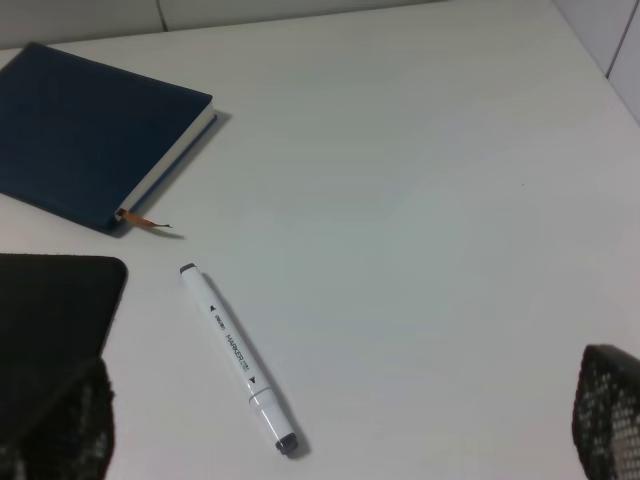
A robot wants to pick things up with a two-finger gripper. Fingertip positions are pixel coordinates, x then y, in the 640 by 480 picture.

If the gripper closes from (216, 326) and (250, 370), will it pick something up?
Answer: No

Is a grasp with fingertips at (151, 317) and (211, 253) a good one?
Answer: No

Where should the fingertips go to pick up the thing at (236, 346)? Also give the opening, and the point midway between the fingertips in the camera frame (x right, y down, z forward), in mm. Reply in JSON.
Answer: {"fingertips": [[211, 366], [260, 340]], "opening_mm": 36, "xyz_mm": [-56, 75, 401]}

